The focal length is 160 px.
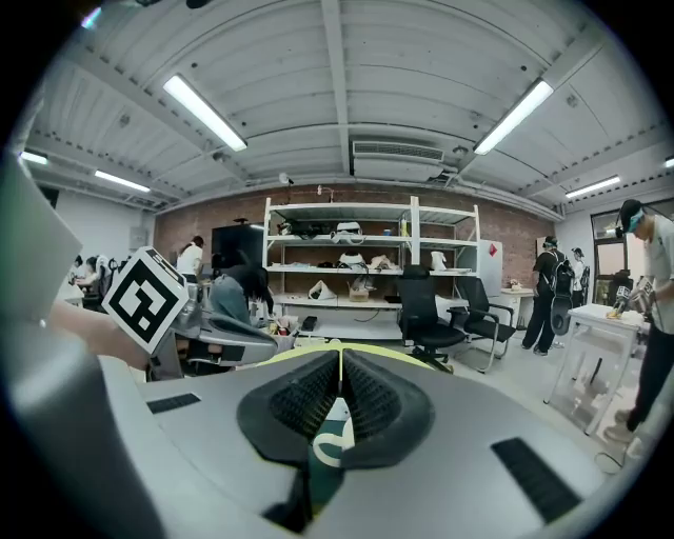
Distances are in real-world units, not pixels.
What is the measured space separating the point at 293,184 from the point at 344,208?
136.9 centimetres

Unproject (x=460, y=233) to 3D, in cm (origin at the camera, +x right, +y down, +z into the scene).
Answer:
(220.4, -74.1, 250.4)

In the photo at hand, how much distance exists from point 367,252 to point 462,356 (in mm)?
2050

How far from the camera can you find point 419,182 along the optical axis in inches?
95.89

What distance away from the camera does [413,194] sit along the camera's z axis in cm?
256.8

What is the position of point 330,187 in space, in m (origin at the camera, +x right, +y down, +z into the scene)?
(-0.193, -1.528, 2.658)

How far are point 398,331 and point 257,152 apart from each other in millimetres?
3629

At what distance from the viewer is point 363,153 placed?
1877mm

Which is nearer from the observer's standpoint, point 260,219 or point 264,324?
point 264,324

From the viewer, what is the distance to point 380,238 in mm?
1946

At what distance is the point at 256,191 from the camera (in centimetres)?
276.0

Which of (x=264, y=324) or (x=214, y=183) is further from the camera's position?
(x=214, y=183)

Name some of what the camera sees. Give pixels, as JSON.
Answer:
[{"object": "cup", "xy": [331, 439]}]

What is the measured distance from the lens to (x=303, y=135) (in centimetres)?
185.5

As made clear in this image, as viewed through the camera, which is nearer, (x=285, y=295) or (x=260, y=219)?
(x=285, y=295)

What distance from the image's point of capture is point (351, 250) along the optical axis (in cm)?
260.6

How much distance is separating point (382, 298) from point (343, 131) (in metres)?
2.338

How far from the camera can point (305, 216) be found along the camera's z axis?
7.933ft
